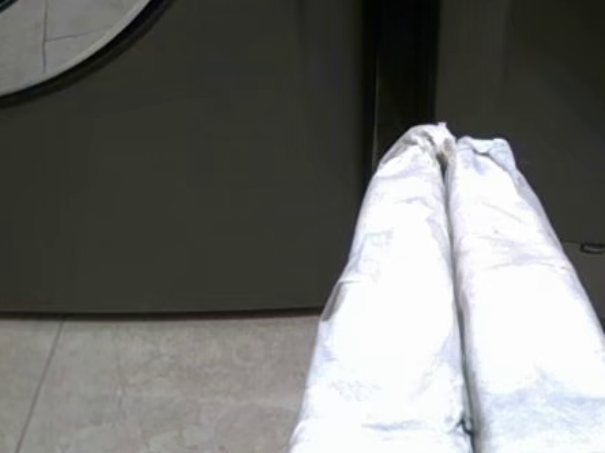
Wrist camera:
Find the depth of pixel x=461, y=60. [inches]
Depth: 25 inches.
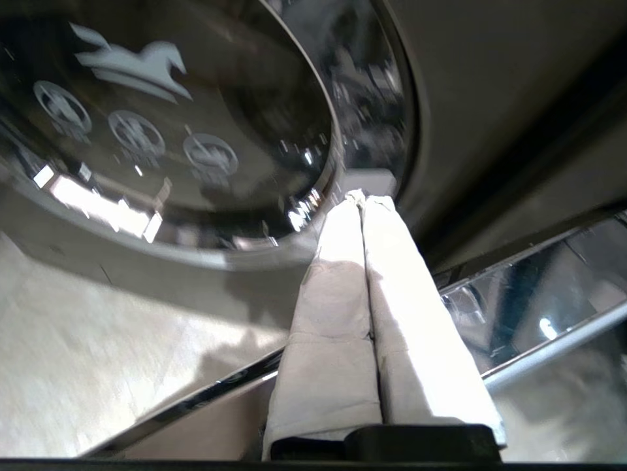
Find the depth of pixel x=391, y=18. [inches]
Depth: 11 inches.
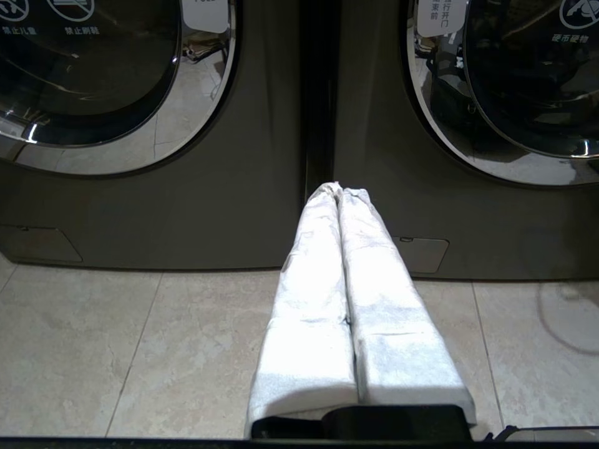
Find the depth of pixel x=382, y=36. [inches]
Depth: 19 inches.
